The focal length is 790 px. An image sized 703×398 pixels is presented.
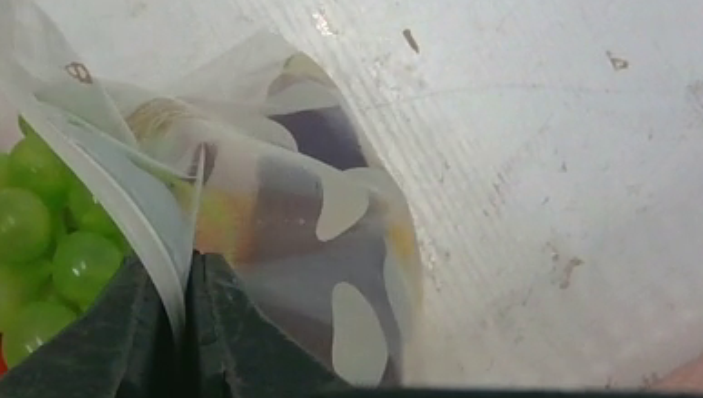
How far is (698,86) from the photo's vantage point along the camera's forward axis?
387 millimetres

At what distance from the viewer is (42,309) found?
177mm

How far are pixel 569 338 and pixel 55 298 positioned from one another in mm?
264

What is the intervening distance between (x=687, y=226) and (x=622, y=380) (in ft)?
0.24

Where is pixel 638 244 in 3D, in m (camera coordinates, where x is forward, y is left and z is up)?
(0.385, -0.125, -0.020)

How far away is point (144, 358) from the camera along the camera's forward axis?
92 millimetres

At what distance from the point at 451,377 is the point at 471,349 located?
0.02 meters

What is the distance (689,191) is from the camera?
0.39 metres

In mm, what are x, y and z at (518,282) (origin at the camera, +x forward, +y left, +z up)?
(384, -74, -38)

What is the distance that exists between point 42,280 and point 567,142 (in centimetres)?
26.8

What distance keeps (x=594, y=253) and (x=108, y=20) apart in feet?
0.84

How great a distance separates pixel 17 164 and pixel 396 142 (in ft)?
0.74

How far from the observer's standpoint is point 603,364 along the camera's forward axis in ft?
1.26

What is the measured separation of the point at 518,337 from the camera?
0.38 m

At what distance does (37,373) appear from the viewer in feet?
0.27

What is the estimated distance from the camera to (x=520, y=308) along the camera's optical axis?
38.3 centimetres

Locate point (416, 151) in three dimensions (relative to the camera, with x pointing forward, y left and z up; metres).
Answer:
(0.385, -0.029, 0.023)

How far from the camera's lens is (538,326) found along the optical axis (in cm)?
38.3
